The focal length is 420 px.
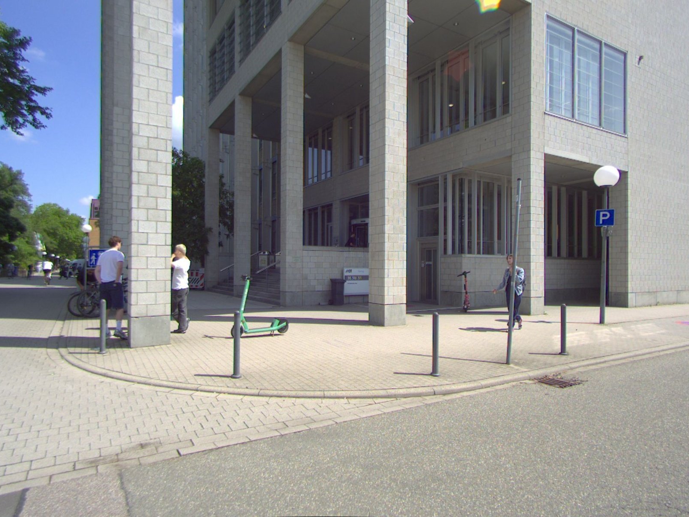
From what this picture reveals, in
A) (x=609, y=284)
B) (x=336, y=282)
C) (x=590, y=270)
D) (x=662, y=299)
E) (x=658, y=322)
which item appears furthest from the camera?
(x=590, y=270)

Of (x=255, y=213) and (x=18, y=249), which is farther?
(x=18, y=249)

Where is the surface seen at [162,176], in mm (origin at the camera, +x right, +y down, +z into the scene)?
(-3188, -1385, 7314)

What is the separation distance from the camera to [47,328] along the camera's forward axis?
9113 mm

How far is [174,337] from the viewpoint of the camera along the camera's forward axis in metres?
7.95

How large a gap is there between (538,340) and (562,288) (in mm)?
11226

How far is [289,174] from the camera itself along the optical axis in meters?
14.8

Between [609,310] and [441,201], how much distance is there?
21.1ft

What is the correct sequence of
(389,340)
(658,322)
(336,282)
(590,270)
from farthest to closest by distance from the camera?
1. (590,270)
2. (336,282)
3. (658,322)
4. (389,340)

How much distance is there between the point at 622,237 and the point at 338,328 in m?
12.3

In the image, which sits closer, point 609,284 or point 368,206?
point 368,206

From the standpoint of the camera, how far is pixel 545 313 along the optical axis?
42.1ft

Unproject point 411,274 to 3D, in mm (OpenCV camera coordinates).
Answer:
(2759, 618, 17707)

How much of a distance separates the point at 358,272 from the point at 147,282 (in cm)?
971

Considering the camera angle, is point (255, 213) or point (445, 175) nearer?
point (445, 175)

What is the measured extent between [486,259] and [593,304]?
3997mm

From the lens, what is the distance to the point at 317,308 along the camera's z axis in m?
13.2

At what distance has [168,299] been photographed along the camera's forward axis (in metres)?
7.80

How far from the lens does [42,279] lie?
28474 mm

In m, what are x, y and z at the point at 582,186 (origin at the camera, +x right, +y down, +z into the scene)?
(10.43, -3.06, 19.17)

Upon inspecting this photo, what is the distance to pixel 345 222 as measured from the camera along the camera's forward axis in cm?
2228

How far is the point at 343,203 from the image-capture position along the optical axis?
22336 mm

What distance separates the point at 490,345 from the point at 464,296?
20.9 ft
